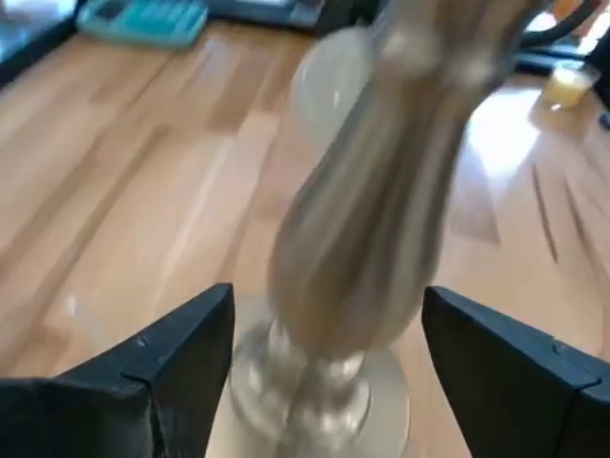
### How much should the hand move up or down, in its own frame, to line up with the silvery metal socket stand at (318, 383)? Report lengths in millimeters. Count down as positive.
78

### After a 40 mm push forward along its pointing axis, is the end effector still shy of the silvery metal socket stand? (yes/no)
Yes.

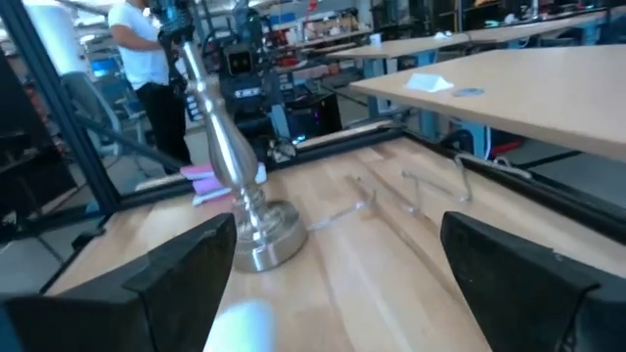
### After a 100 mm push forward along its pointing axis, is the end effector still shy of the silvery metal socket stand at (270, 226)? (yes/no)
Yes.

